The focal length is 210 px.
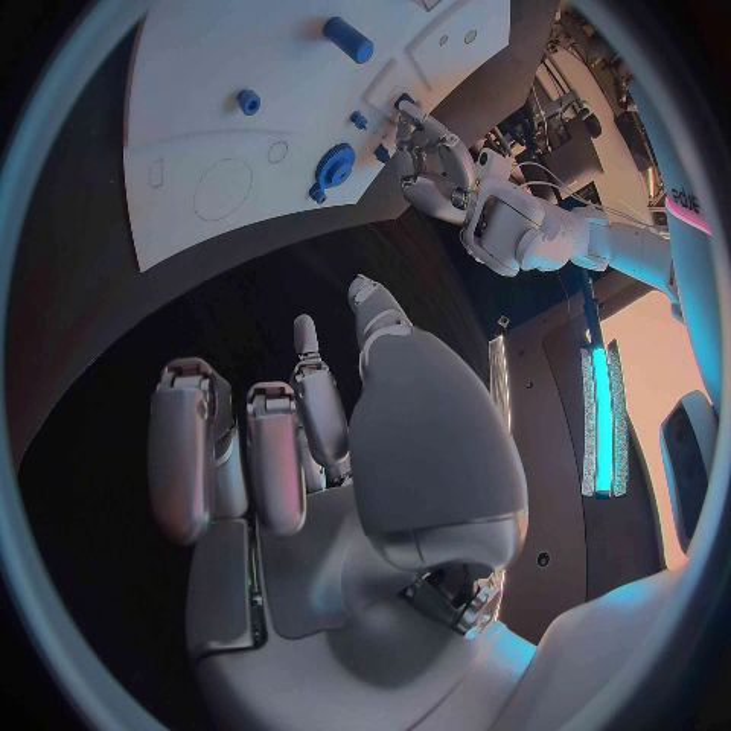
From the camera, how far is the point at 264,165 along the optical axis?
0.154 m

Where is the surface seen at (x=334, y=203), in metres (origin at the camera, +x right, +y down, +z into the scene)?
(-0.047, -0.238, 0.331)

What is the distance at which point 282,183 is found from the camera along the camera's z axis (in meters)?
0.197

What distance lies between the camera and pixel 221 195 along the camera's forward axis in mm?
144

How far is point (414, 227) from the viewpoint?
1.708 meters

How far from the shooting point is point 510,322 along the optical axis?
2230 mm

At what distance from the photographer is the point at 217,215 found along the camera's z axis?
15.9 cm

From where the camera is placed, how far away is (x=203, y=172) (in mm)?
110

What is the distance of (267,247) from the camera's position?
300 mm

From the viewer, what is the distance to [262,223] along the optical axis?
237 millimetres

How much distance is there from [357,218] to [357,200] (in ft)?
0.344

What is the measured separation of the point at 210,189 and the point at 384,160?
25.4 centimetres

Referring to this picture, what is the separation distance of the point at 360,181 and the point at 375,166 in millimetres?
36

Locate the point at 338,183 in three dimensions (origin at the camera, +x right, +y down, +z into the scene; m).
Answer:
(-0.030, -0.204, 0.244)

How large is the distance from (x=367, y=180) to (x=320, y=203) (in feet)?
0.462

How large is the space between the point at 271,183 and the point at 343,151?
96mm

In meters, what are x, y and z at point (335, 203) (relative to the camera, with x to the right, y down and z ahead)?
(-0.045, -0.241, 0.335)
